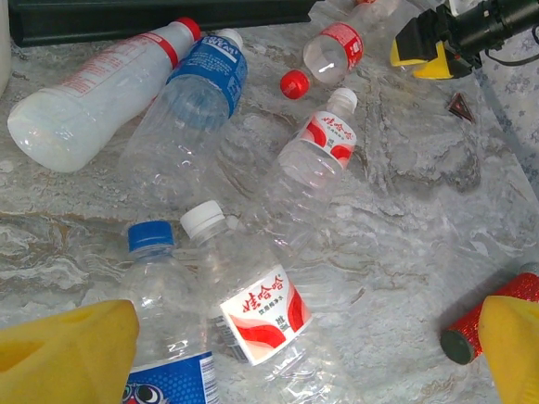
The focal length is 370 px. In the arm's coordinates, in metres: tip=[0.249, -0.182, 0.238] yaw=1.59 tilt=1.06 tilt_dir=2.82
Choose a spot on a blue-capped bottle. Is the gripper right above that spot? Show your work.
Blue-capped bottle: pixel (160, 330)
Going straight down, the gripper lands at: (166, 358)
Error right in the image: about -0.005 m
Error up in the image: about 0.017 m
Image right, in the arm's axes = (cos(yaw), sin(yaw)) = (cos(1.59), sin(1.59)) = (-0.019, 1.000)
Image up, in the arm's axes = (-sin(yaw), cos(yaw)) = (-1.000, -0.019)
Move = error right * image right + error up * image up = -0.005 * (-0.019, 1.000) + 0.017 * (-1.000, -0.019) = (-0.017, -0.005) m
New position = tip + move = (0.249, -0.182) + (-0.017, -0.005) = (0.232, -0.187) m
Length of the move = sqrt((-0.017)^2 + (-0.005)^2) = 0.018 m
Lined up (within 0.02 m)? 0.018 < 0.02, so yes
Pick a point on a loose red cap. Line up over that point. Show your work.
Loose red cap: pixel (295, 84)
Going straight down, the gripper lands at: (166, 358)
Error right in the image: about 0.088 m
Error up in the image: about 0.272 m
Image right, in the arm's axes = (cos(yaw), sin(yaw)) = (cos(1.59), sin(1.59)) = (-0.019, 1.000)
Image up, in the arm's axes = (-sin(yaw), cos(yaw)) = (-1.000, -0.019)
Move = error right * image right + error up * image up = 0.088 * (-0.019, 1.000) + 0.272 * (-1.000, -0.019) = (-0.274, 0.083) m
New position = tip + move = (0.249, -0.182) + (-0.274, 0.083) = (-0.025, -0.099) m
Length of the move = sqrt((-0.274)^2 + 0.083^2) = 0.286 m
Lined up already (within 0.02 m)? 0.286 >= 0.02, so no
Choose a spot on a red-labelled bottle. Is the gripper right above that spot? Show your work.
Red-labelled bottle: pixel (255, 308)
Going straight down, the gripper lands at: (166, 358)
Error right in the image: about 0.053 m
Error up in the image: about 0.033 m
Image right, in the arm's axes = (cos(yaw), sin(yaw)) = (cos(1.59), sin(1.59)) = (-0.019, 1.000)
Image up, in the arm's axes = (-sin(yaw), cos(yaw)) = (-1.000, -0.019)
Move = error right * image right + error up * image up = 0.053 * (-0.019, 1.000) + 0.033 * (-1.000, -0.019) = (-0.034, 0.052) m
New position = tip + move = (0.249, -0.182) + (-0.034, 0.052) = (0.215, -0.130) m
Length of the move = sqrt((-0.034)^2 + 0.052^2) = 0.062 m
Lined up (within 0.02 m)? 0.062 >= 0.02, so no
